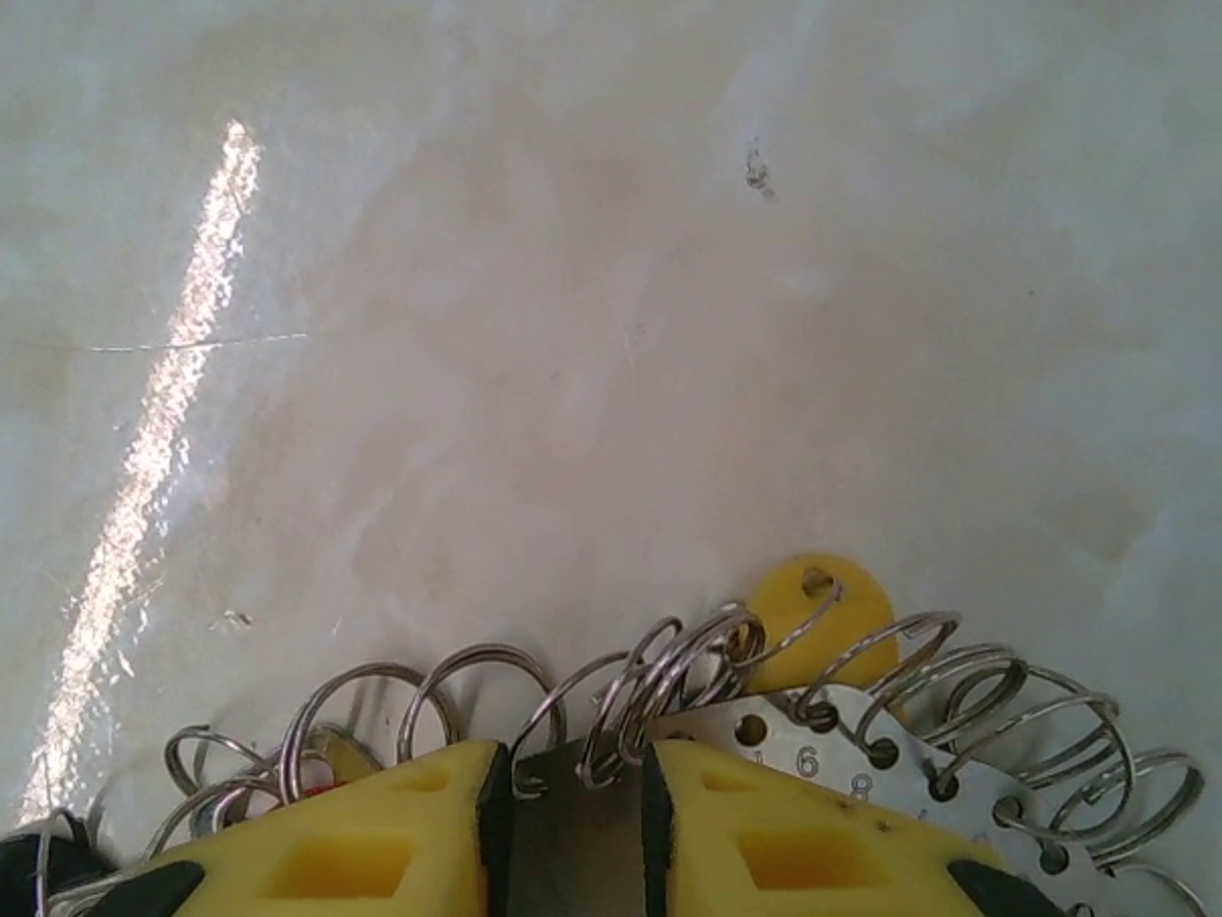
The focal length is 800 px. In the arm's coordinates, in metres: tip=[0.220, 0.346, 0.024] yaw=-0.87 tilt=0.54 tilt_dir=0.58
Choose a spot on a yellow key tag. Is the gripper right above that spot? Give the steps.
Yellow key tag: at (812, 602)
Where the gripper would land: (573, 756)
Error right in the picture ≈ 0.032 m
Error up in the picture ≈ 0.020 m
Picture right, in the arm's axes = (cos(yaw), sin(yaw)) = (cos(-0.87), sin(-0.87)) = (0.645, -0.764)
Picture up, in the arm's axes = (-sin(yaw), cos(yaw)) = (0.764, 0.645)
Move = error right · picture right + error up · picture up = 0.032 · (0.645, -0.764) + 0.020 · (0.764, 0.645) = (0.036, -0.012) m
New position = tip + move = (0.220, 0.346) + (0.036, -0.012) = (0.256, 0.334) m
Distance to move = √(0.036² + (-0.012)²) = 0.038 m
Lined up (within 0.02 m)? 0.038 ≥ 0.02, so no
